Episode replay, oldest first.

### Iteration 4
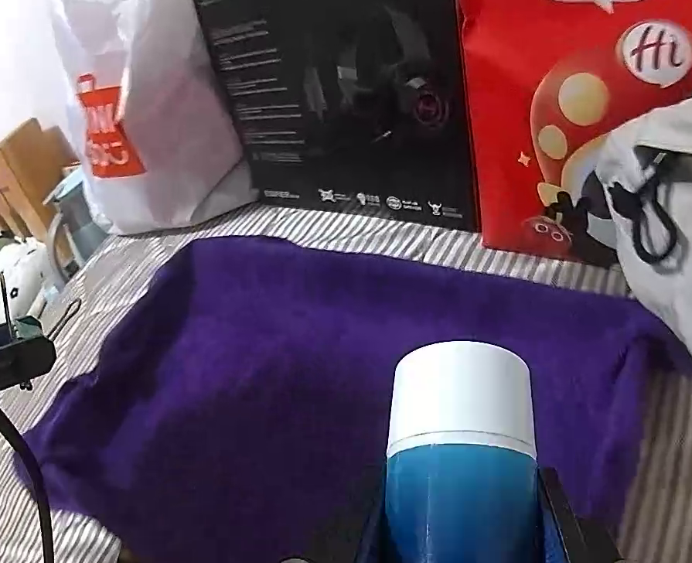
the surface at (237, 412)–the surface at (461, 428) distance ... 21 centimeters
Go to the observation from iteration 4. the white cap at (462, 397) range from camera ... 9 centimeters

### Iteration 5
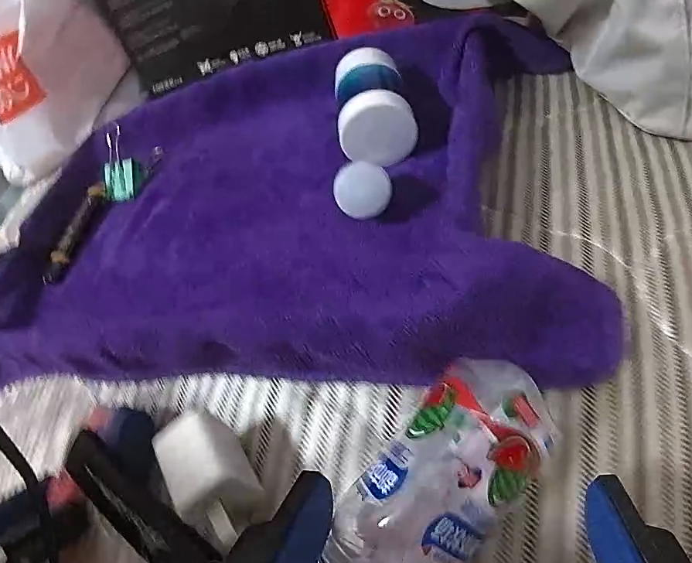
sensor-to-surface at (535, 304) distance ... 13 centimeters
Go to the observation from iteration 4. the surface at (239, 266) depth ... 34 centimeters

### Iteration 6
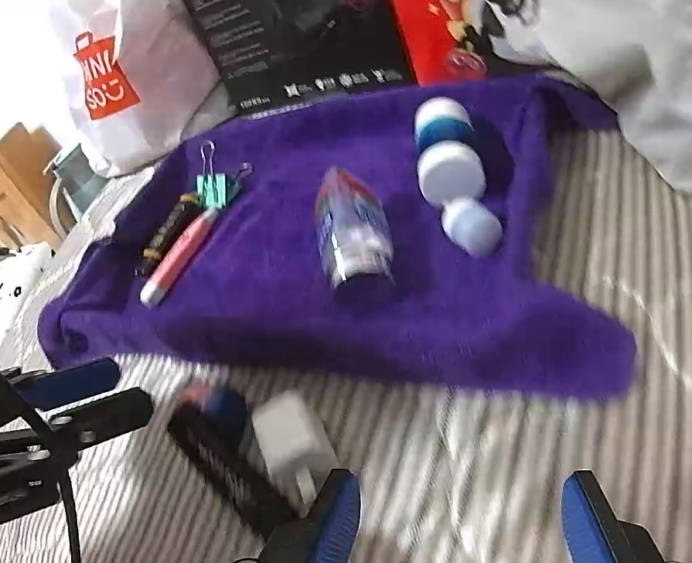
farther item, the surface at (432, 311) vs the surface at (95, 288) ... The surface at (95, 288)
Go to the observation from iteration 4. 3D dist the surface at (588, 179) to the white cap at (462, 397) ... 19 centimeters
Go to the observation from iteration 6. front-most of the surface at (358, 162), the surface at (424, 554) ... The surface at (424, 554)
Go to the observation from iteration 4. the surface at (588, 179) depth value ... 23 centimeters
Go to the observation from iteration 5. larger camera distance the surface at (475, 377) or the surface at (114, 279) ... The surface at (114, 279)
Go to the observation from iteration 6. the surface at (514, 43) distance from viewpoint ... 25 centimeters
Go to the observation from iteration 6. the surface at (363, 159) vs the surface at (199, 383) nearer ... The surface at (199, 383)
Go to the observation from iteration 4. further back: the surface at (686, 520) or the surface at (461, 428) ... The surface at (686, 520)
